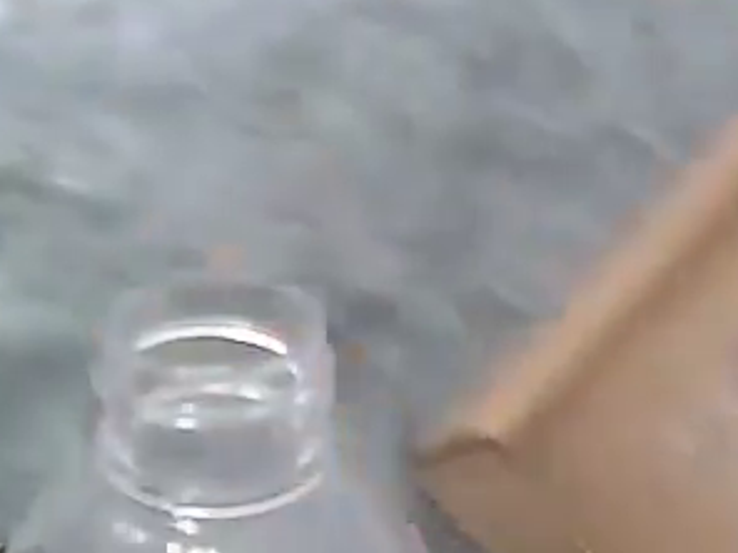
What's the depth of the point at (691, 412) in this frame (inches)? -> The point at (691, 412) sits about 10.3 inches away.
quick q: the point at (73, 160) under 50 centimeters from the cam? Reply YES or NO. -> YES
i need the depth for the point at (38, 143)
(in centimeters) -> Around 24.7 centimeters.
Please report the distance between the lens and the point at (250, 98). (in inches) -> Close to 10.2 inches.
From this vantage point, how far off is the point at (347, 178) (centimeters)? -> Estimated at 25.8 centimeters.
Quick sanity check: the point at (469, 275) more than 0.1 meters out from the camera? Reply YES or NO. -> YES
